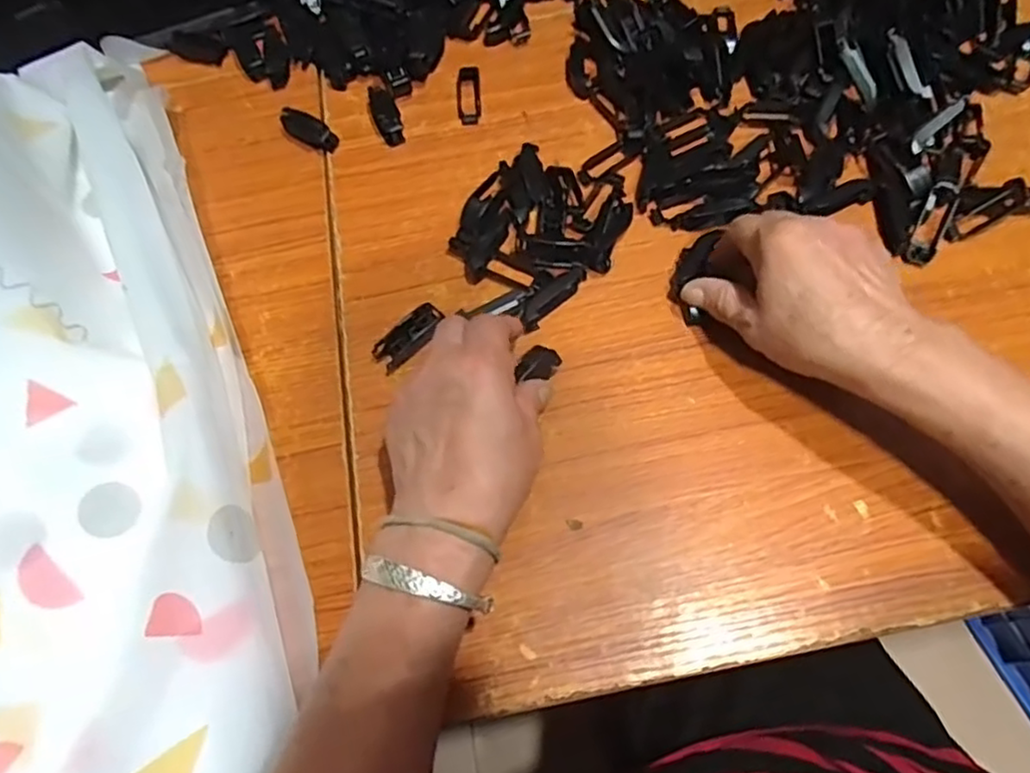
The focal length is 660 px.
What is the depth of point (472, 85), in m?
0.50
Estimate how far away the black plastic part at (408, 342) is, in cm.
41.8
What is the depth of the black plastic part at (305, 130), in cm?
49.4
